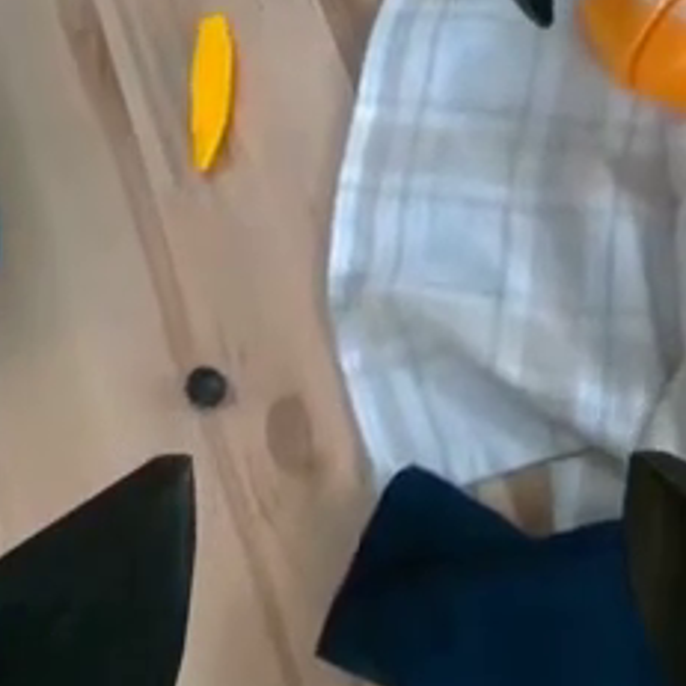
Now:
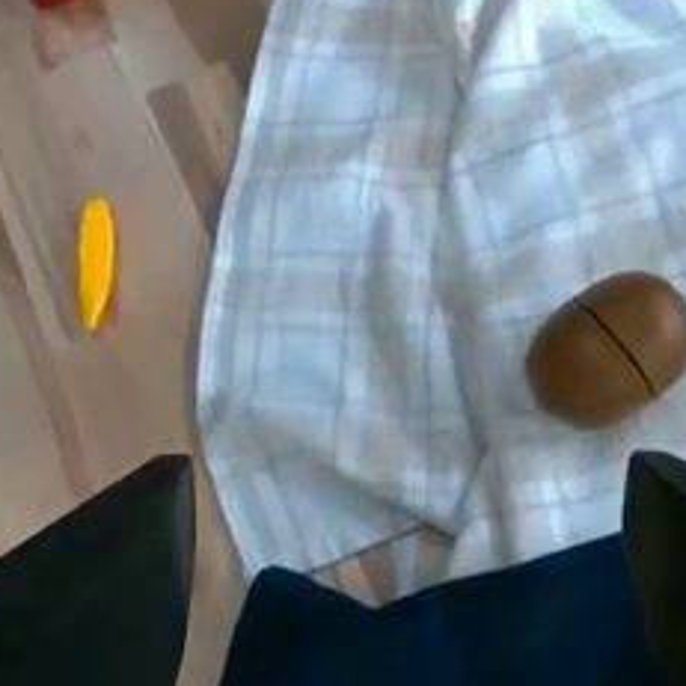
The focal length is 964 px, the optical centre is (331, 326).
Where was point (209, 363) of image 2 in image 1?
[343, 235]
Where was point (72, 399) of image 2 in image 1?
[180, 256]
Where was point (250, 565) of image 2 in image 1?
[382, 470]
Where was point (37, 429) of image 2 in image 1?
[138, 287]
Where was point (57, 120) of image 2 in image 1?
out of view
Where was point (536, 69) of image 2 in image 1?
out of view
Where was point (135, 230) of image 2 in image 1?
[262, 57]
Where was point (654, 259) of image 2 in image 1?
out of view
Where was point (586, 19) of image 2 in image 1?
out of view
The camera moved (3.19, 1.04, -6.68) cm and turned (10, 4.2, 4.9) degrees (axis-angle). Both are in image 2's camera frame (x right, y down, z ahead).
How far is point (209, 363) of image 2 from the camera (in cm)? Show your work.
In image 1: (343, 235)
Lens distortion: small
Without the rotation = (343, 235) rotated by (-10, -4.2, -4.9) degrees = (272, 406)
Disparity in x = 272 - 209 = 63 px
Pixels from centre = 272 - 331 = -59 px
Depth = (focal length × move right - pixels from centre × move ahead) / disparity = (964 × 3.19 - (-59) × (-6.68)) / 63 = (3075.16 - 394.12) / 63 = 2681.04 / 63 = 42.6 cm
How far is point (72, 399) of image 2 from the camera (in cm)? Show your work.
In image 1: (180, 256)
Lens distortion: small
Without the rotation = (180, 256) rotated by (-10, -4.2, -4.9) degrees = (108, 441)
Disparity in y = 441 - 399 = 42 px
Pixels from centre = 441 - 326 = 115 px
Depth = (focal length × move down - pixels from centre × move ahead) / disparity = (964 × 1.04 - 115 × (-6.68)) / 42 = (1002.56 - (-768.2)) / 42 = 1770.76 / 42 = 42.2 cm
